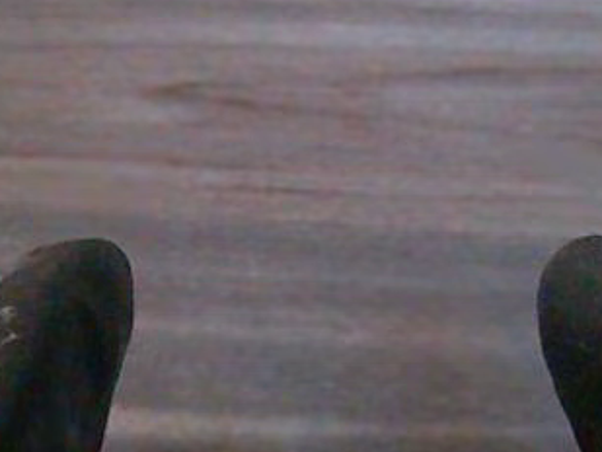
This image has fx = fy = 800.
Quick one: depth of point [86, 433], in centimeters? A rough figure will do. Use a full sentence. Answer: The distance from the camera to point [86, 433] is 8 centimeters.
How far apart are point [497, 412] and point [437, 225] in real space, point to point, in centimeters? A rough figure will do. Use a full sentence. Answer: The 3D distance between point [497, 412] and point [437, 225] comes to 5 centimeters.
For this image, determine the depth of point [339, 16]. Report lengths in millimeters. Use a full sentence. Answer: Looking through the camera, point [339, 16] is about 261 millimeters away.
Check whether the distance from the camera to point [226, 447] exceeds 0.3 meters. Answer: nope
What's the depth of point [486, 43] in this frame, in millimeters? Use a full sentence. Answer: In this image, the depth of point [486, 43] is roughly 246 millimeters.
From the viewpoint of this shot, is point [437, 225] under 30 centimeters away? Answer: yep
